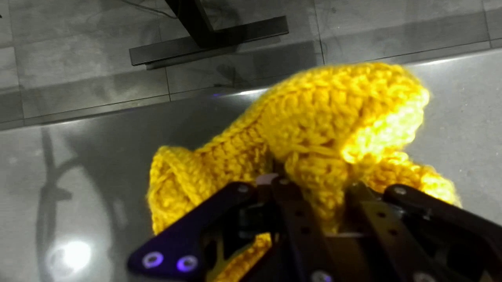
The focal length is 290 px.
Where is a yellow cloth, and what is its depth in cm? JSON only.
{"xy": [333, 122], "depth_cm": 12.9}
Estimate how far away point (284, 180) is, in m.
0.13
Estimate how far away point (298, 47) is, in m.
1.05
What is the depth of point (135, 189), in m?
0.19
